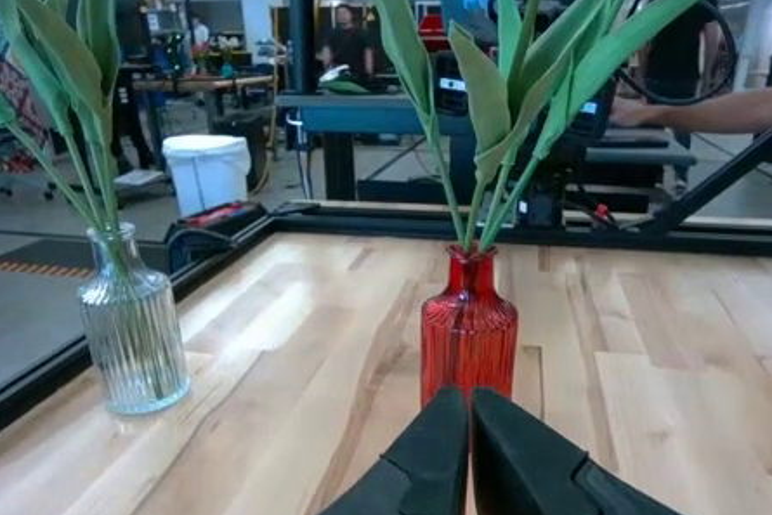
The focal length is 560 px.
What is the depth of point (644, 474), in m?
0.34
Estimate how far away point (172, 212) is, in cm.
383.7
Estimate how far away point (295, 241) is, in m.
0.74
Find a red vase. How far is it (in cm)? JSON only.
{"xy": [469, 318], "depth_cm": 32.4}
